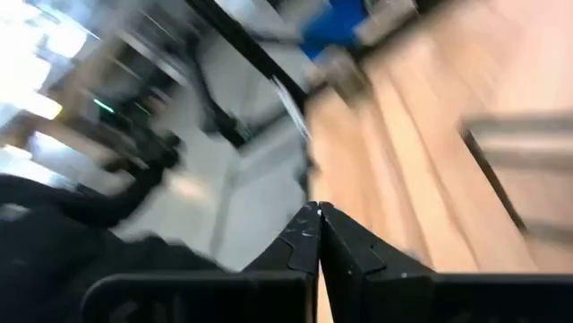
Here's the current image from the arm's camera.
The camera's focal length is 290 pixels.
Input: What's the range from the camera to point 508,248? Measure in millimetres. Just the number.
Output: 311
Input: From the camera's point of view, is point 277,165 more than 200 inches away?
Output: No.
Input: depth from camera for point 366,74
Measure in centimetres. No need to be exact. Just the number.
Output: 64
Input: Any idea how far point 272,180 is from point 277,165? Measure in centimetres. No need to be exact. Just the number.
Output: 15
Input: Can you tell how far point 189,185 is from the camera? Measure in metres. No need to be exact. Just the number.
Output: 3.69
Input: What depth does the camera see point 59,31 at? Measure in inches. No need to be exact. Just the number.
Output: 143
